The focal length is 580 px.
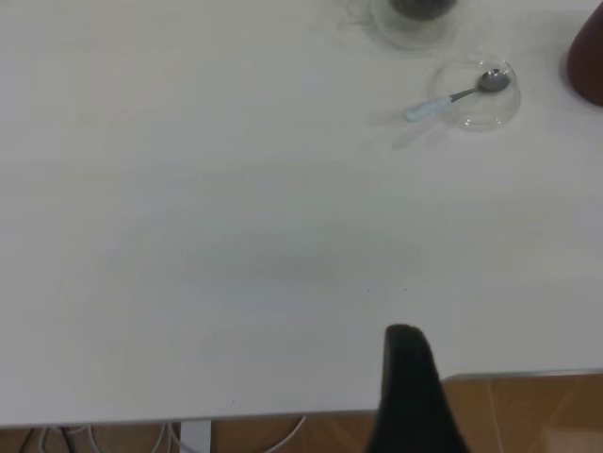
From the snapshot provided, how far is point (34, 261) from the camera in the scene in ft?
1.605

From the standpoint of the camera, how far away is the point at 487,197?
0.527m

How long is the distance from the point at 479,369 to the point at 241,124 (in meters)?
0.307

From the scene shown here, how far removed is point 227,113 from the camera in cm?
56.0

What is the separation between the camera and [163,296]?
480 millimetres

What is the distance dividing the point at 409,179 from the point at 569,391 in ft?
3.401

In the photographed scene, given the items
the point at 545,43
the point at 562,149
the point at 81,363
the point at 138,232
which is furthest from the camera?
the point at 545,43

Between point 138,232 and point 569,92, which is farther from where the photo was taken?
point 569,92

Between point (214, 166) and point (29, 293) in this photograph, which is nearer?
point (29, 293)

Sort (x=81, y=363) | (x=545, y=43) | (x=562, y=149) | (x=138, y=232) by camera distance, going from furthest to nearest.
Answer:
(x=545, y=43) > (x=562, y=149) > (x=138, y=232) > (x=81, y=363)

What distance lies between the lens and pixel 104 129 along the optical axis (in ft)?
1.796

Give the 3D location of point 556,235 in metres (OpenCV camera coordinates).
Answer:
(0.218, 0.002, 0.512)

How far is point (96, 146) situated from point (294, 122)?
186 mm

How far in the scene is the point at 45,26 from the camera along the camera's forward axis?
59.9cm

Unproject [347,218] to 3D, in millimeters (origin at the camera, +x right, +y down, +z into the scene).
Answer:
(35, -13, 515)

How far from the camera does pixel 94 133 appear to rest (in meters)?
0.546

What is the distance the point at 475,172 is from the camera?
538 millimetres

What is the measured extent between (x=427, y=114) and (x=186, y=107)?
0.234 meters

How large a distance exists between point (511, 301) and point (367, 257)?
12.4 centimetres

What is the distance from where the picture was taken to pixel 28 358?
45.6 centimetres

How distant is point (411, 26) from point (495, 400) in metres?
0.985

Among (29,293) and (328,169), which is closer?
(29,293)

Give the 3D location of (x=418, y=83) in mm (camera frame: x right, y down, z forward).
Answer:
(111, -150, 581)
